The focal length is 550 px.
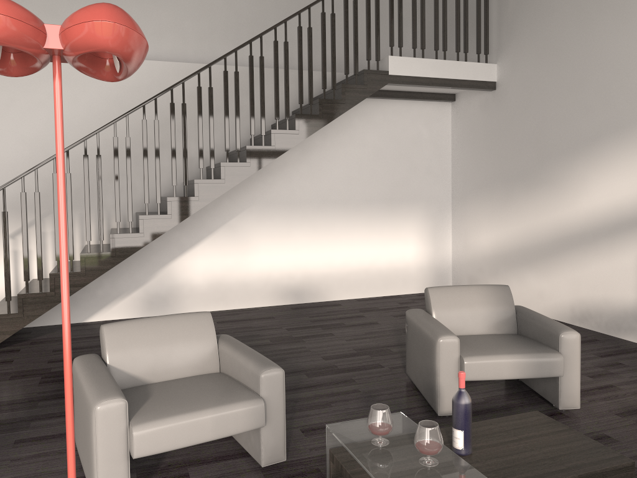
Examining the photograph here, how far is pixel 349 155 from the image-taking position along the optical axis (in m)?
7.32

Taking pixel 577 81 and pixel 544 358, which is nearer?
pixel 544 358

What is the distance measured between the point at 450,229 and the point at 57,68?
723 cm

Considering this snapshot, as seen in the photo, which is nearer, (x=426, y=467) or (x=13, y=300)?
(x=426, y=467)

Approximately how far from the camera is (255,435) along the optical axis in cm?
288

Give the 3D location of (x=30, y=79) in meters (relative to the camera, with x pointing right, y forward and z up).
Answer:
(-3.14, 6.00, 1.50)

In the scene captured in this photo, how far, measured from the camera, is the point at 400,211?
25.0 ft

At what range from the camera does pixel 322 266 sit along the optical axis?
7244mm

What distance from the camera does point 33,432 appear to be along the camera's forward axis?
3.37m

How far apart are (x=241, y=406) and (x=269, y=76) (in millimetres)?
4995

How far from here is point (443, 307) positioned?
406 centimetres

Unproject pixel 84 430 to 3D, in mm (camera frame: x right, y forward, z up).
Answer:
(-1111, 2621, -1011)

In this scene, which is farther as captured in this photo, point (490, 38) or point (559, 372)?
point (490, 38)

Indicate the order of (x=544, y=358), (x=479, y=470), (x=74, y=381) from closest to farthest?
1. (x=479, y=470)
2. (x=74, y=381)
3. (x=544, y=358)

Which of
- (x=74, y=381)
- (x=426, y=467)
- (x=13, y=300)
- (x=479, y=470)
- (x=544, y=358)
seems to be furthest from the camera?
(x=13, y=300)

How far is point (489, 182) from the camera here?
7072 millimetres

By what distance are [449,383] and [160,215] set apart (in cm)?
338

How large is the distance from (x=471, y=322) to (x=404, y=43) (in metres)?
5.78

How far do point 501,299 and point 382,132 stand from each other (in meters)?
3.81

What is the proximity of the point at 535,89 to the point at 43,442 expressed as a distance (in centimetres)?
578

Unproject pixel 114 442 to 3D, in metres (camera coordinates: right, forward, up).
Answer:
(-0.91, 2.45, -1.00)

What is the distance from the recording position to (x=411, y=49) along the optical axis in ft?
28.5

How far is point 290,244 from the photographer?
7.08m
